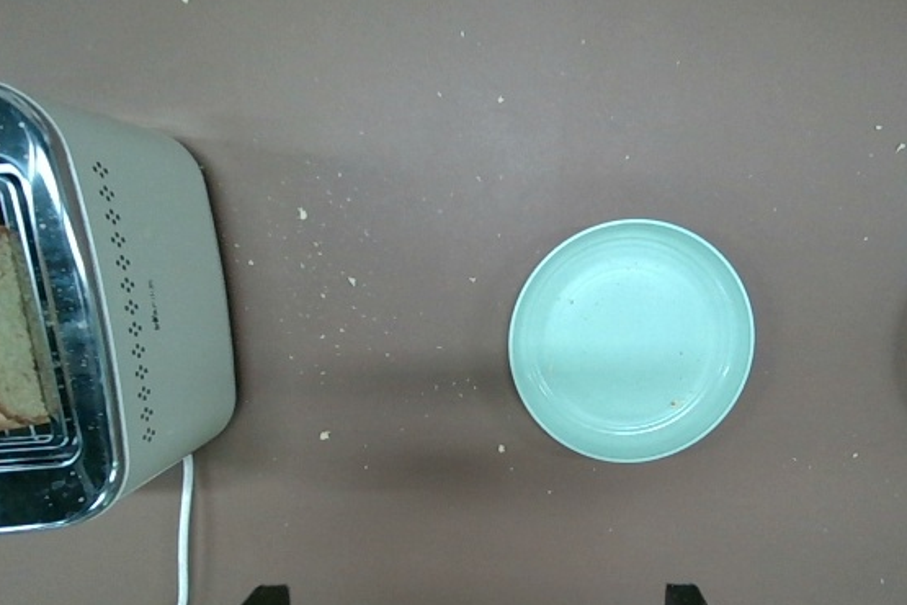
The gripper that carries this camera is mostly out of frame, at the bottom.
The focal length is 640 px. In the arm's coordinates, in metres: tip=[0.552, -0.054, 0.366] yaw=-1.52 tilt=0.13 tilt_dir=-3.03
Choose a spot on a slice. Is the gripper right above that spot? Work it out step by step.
Slice: pixel (18, 404)
Where the gripper would land: (504, 337)
Offset right in the image ≈ -0.247 m
Offset up in the image ≈ 0.008 m, ignoring height (the point only appears below the landing spot because of the viewpoint)
Image right, in the arm's axes = (cos(yaw), sin(yaw)) = (cos(-1.52), sin(-1.52)) = (0.051, -0.999)
Image up, in the arm's axes = (-sin(yaw), cos(yaw)) = (0.999, 0.051)
Move = offset right · image right + offset up · image up = -0.247 · (0.051, -0.999) + 0.008 · (0.999, 0.051) = (-0.005, 0.247) m
Target = tip + move = (0.552, -0.054) + (-0.005, 0.247) = (0.547, 0.193) m
Distance to move = √((-0.005)² + 0.247²) = 0.247 m
Lined up (within 0.02 m)? 0.247 ≥ 0.02, so no
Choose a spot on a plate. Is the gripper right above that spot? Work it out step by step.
Plate: pixel (633, 322)
Where the gripper would land: (504, 337)
Offset right in the image ≈ 0.107 m
Offset up in the image ≈ 0.011 m
Image right, in the arm's axes = (cos(yaw), sin(yaw)) = (cos(-1.52), sin(-1.52)) = (0.051, -0.999)
Image up, in the arm's axes = (-sin(yaw), cos(yaw)) = (0.999, 0.051)
Move = offset right · image right + offset up · image up = 0.107 · (0.051, -0.999) + 0.011 · (0.999, 0.051) = (0.016, -0.106) m
Target = tip + move = (0.552, -0.054) + (0.016, -0.106) = (0.568, -0.160) m
Distance to move = √(0.016² + (-0.106)²) = 0.107 m
Lined up (within 0.02 m)? 0.107 ≥ 0.02, so no
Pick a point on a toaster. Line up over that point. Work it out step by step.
Toaster: pixel (98, 197)
Where the gripper would land: (504, 337)
Offset right in the image ≈ -0.223 m
Offset up in the image ≈ 0.112 m
Image right, in the arm's axes = (cos(yaw), sin(yaw)) = (cos(-1.52), sin(-1.52)) = (0.051, -0.999)
Image up, in the arm's axes = (-sin(yaw), cos(yaw)) = (0.999, 0.051)
Move = offset right · image right + offset up · image up = -0.223 · (0.051, -0.999) + 0.112 · (0.999, 0.051) = (0.101, 0.228) m
Target = tip + move = (0.552, -0.054) + (0.101, 0.228) = (0.653, 0.174) m
Distance to move = √(0.101² + 0.228²) = 0.249 m
Lined up before the move (within 0.02 m)? 0.249 ≥ 0.02, so no
